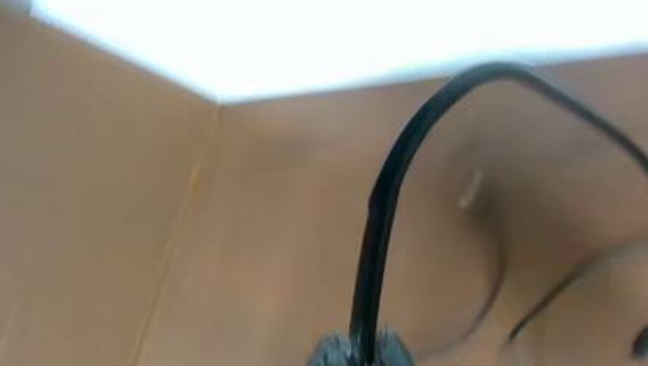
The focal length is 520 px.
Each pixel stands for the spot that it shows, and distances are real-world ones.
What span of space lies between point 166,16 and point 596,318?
25.30 inches

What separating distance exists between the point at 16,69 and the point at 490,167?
734 mm

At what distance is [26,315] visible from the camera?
0.855 m

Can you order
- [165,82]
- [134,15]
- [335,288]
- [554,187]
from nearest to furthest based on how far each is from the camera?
[554,187] < [335,288] < [134,15] < [165,82]

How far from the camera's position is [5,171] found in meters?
0.825

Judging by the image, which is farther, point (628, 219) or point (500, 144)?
point (500, 144)

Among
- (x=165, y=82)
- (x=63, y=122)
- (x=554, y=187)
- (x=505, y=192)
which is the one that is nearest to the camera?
(x=554, y=187)

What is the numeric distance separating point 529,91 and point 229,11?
37.1 centimetres

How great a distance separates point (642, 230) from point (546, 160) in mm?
106

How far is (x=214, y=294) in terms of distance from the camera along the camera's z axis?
0.822 metres

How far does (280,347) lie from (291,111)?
0.359m

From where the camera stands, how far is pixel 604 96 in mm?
435

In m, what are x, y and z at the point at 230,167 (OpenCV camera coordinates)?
(-0.160, -0.027, 0.912)

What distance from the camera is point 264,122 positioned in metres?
0.871

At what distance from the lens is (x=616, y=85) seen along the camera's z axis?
42.9 centimetres

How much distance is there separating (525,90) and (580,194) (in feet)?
0.410

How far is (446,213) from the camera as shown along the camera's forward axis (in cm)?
52.6

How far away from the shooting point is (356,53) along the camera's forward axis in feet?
2.108

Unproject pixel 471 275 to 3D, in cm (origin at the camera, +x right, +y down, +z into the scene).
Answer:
(14.0, 8.8, 48.2)

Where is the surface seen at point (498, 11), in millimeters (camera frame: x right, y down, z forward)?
(156, -151, 453)

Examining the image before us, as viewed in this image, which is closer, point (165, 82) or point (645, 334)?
point (645, 334)

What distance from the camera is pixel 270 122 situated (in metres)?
0.857
